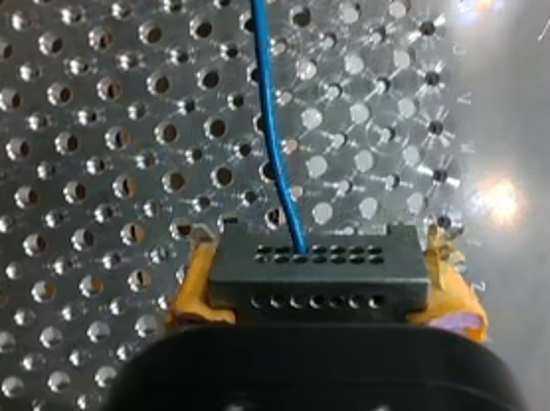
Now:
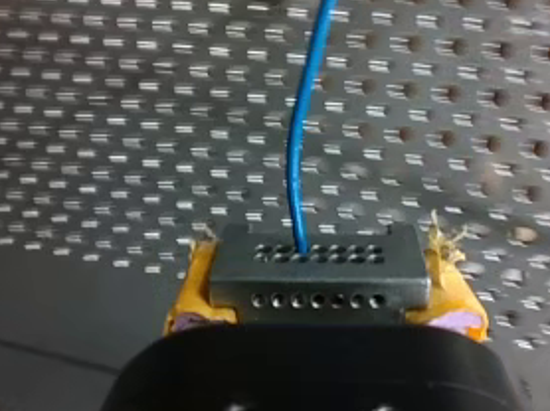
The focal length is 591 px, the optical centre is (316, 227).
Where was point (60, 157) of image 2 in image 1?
out of view
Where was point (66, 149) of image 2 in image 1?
out of view
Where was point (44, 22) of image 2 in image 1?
out of view
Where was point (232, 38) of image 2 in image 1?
out of view
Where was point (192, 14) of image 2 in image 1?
out of view
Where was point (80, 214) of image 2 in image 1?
out of view
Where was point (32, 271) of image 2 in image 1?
out of view
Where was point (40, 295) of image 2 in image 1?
out of view
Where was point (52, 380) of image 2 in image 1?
out of view
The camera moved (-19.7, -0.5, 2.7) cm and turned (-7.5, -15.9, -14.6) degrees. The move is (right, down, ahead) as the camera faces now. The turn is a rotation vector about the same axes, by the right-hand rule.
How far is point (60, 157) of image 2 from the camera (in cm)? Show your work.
In image 1: out of view, so can't triangulate
Depth by eye ≈ 33.5 cm
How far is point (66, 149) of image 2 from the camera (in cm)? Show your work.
In image 1: out of view, so can't triangulate
Depth by eye ≈ 33.3 cm
